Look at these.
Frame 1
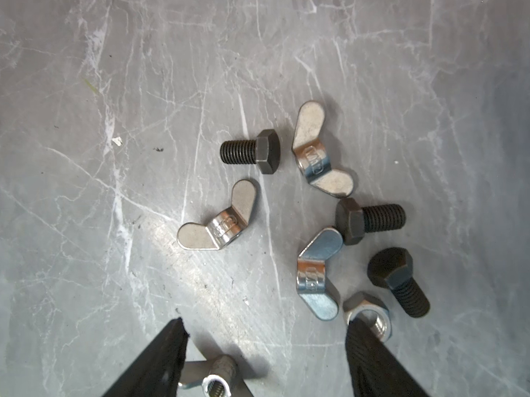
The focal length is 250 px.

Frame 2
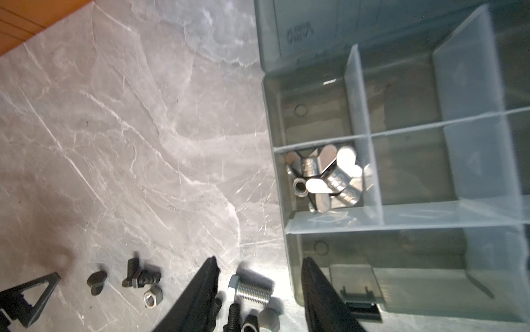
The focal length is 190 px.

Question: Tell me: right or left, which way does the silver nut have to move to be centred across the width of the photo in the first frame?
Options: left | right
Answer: left

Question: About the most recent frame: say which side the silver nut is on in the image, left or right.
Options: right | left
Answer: left

